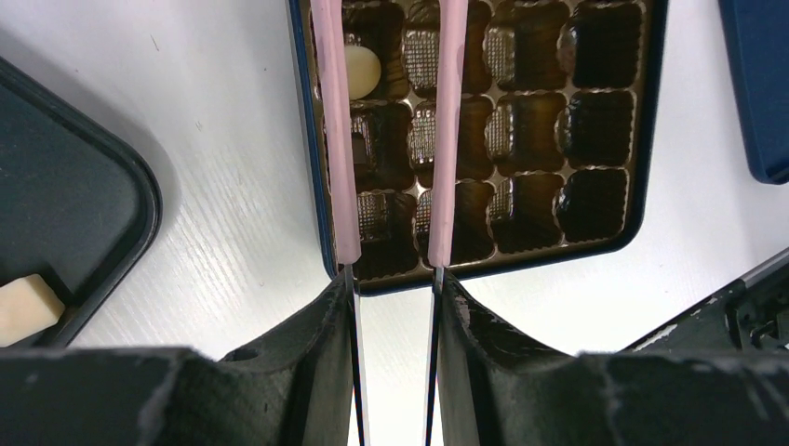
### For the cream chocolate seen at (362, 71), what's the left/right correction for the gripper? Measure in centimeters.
Left by 1.7 cm.

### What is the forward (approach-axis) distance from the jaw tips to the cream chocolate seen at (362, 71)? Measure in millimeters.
111 mm.

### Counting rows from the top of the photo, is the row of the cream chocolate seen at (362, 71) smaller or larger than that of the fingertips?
Smaller.

